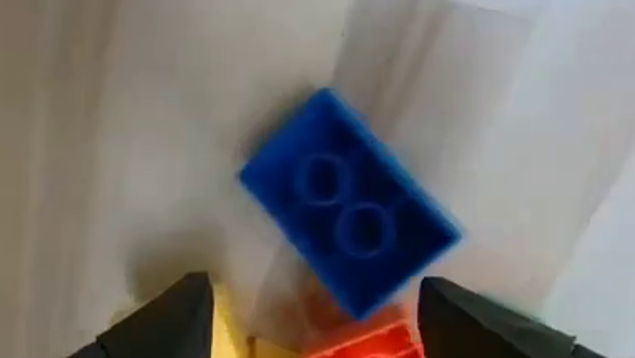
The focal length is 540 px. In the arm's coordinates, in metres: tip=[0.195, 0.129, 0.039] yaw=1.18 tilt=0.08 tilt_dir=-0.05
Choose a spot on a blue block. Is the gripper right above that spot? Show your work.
Blue block: at (351, 223)
Spot straight below the gripper: (313, 242)
Gap right in the image ≈ 0.009 m
Gap up in the image ≈ 0.005 m
Image right, in the arm's axes = (cos(yaw), sin(yaw)) = (cos(1.18), sin(1.18)) = (0.381, 0.925)
Image up, in the arm's axes = (-sin(yaw), cos(yaw)) = (-0.925, 0.381)
Move = gap right · image right + gap up · image up = 0.009 · (0.381, 0.925) + 0.005 · (-0.925, 0.381) = (-0.001, 0.010) m
New position = tip + move = (0.195, 0.129) + (-0.001, 0.010) = (0.194, 0.139) m
Length of the move = √((-0.001)² + 0.010²) = 0.010 m
Lined up (within 0.02 m)? 0.010 < 0.02, so yes
